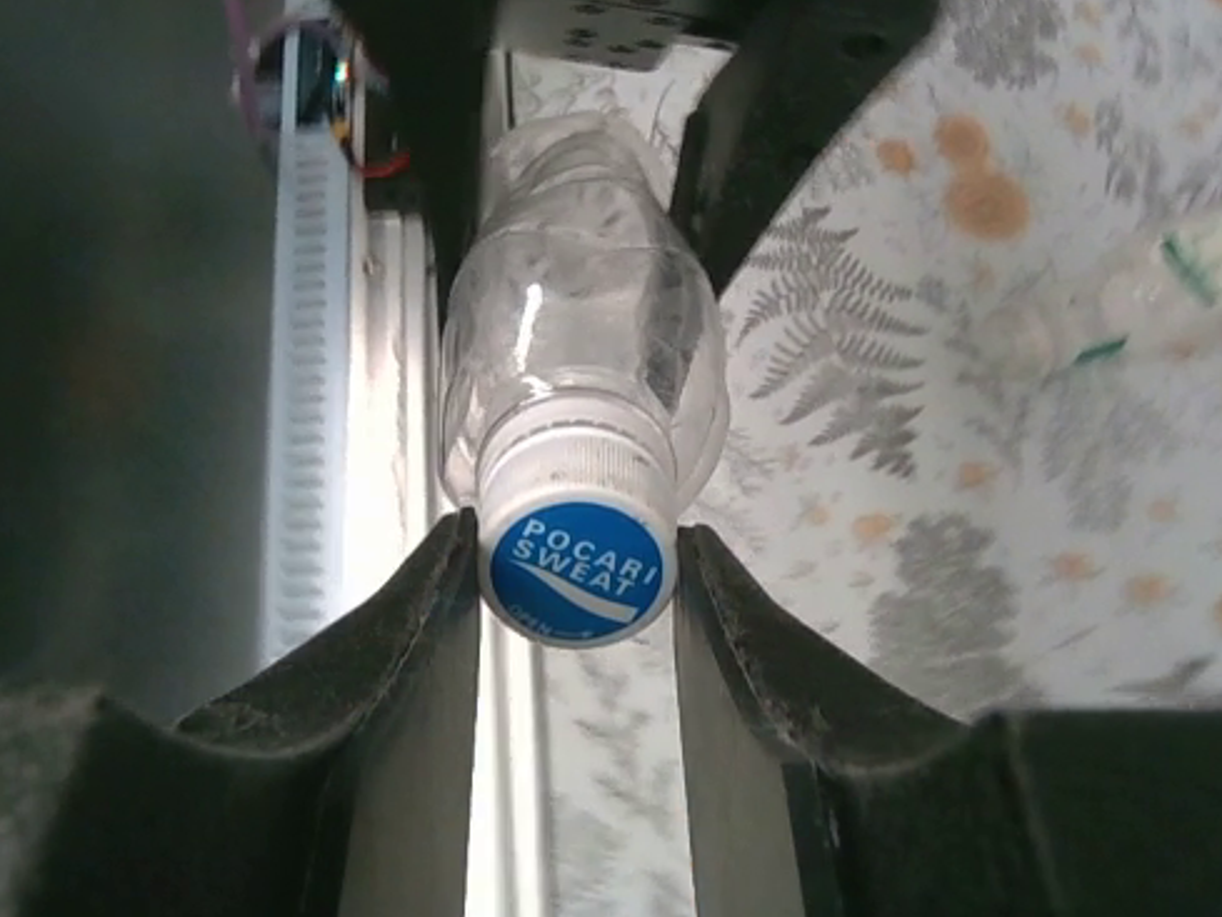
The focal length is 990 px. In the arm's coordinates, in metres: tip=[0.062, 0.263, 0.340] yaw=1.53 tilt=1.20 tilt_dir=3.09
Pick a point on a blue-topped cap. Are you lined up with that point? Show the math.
Blue-topped cap: pixel (578, 573)
Where the gripper would land if it went straight down: (583, 539)
Error right in the image ≈ -0.001 m
Error up in the image ≈ -0.007 m
Image right, in the arm's axes = (cos(yaw), sin(yaw)) = (cos(1.53), sin(1.53)) = (0.041, 0.999)
Image up, in the arm's axes = (-sin(yaw), cos(yaw)) = (-0.999, 0.041)
Move = error right × image right + error up × image up = -0.001 × (0.041, 0.999) + (-0.007) × (-0.999, 0.041) = (0.007, -0.001) m
New position = tip + move = (0.062, 0.263) + (0.007, -0.001) = (0.069, 0.262) m
Distance to move = √(0.007² + (-0.001)²) = 0.007 m
Lined up (within 0.02 m)? 0.007 < 0.02, so yes
